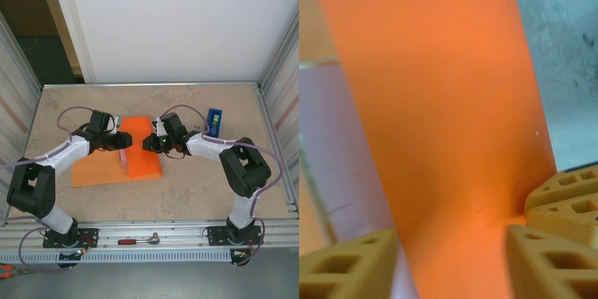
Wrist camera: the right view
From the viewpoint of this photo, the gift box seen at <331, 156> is 9.9 centimetres away.
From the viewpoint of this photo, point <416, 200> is 11.8 centimetres away.
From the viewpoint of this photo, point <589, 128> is 32.6 centimetres away.
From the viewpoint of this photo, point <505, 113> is 14.5 centimetres away.
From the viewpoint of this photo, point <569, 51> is 30.8 centimetres away.
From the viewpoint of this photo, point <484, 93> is 13.5 centimetres away.
